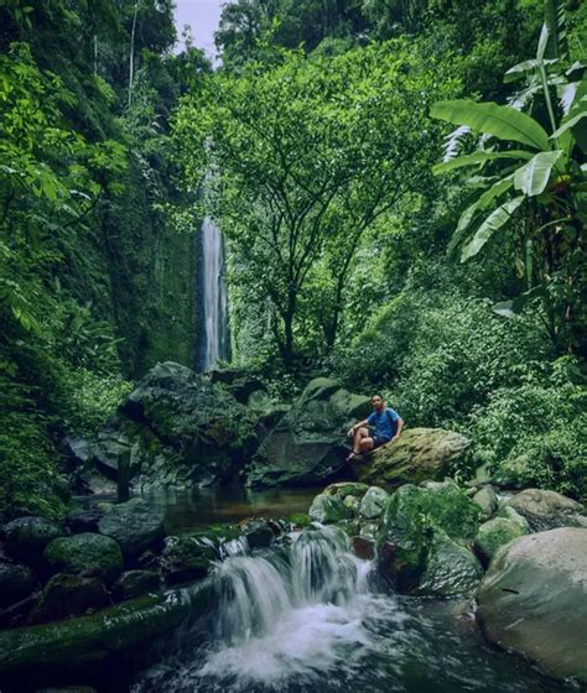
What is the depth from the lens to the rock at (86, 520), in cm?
476.6
